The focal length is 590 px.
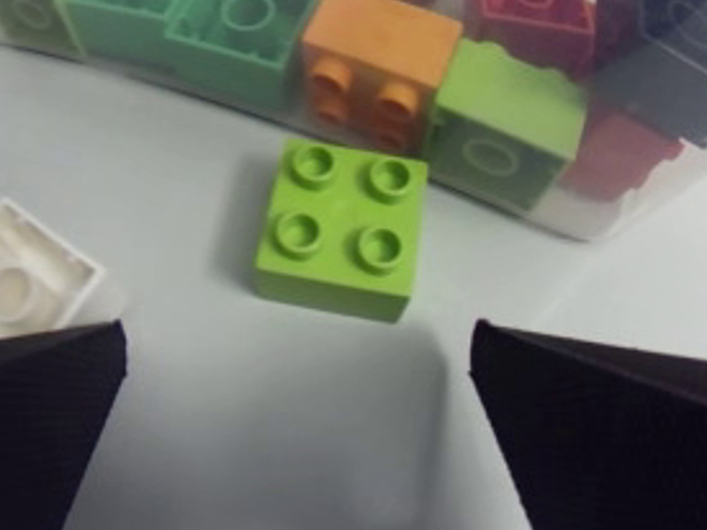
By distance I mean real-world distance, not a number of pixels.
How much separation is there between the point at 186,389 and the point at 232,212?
44 mm

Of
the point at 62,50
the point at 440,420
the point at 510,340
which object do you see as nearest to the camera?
the point at 510,340

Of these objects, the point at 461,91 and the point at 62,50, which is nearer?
the point at 461,91

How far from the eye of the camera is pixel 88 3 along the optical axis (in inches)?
4.76

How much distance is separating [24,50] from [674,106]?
17.5 centimetres

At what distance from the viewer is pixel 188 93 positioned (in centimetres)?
14.9

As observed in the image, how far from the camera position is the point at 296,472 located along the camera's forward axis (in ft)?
0.38

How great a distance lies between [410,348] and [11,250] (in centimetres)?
8.9

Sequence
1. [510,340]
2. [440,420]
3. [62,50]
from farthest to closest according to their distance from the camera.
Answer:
[62,50], [440,420], [510,340]

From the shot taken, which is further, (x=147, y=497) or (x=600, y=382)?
(x=147, y=497)

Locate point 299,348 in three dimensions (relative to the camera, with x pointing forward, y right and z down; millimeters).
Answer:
(127, -12, 18)

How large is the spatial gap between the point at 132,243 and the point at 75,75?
59 millimetres

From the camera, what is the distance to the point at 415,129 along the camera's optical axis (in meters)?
0.12

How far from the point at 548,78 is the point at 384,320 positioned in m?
0.06

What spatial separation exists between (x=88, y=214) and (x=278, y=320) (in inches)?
2.15

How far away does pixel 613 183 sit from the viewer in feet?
0.38

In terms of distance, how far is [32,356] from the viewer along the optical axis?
0.234 feet

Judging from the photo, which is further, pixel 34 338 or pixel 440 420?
pixel 440 420

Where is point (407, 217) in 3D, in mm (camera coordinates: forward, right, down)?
(119, 11, -10)

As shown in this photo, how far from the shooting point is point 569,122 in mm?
105

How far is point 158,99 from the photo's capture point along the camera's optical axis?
14.8cm

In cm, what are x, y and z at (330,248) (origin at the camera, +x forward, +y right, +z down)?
(11.6, -0.5, -0.3)

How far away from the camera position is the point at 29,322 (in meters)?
0.10
